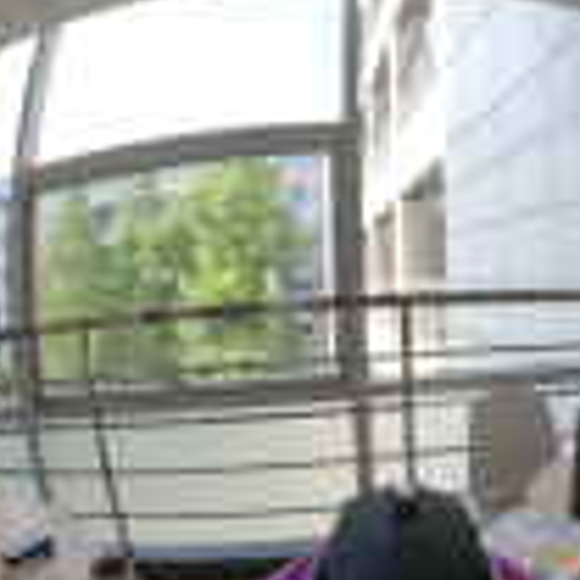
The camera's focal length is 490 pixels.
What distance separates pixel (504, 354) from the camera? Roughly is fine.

1.9 metres

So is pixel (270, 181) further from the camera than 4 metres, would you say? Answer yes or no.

No

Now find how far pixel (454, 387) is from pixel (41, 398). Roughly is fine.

1.9 metres

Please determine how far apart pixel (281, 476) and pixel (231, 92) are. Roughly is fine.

1.6 metres

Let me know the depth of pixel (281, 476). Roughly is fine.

1.9 metres

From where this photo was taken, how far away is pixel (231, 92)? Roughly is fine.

2.0 metres

